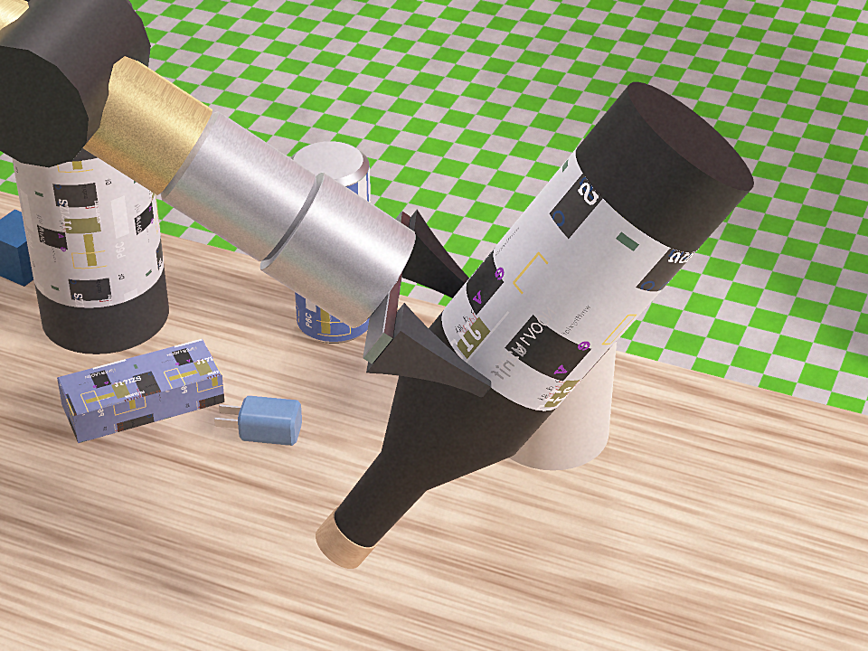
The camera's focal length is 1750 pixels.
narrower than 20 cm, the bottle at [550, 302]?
yes
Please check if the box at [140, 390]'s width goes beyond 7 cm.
no
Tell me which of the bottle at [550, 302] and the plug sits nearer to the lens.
The bottle is nearer the lens.
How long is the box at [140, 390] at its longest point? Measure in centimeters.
Best guess, 10.1 cm.
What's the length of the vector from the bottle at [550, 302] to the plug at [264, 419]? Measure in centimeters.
Looks like 32.1 cm.
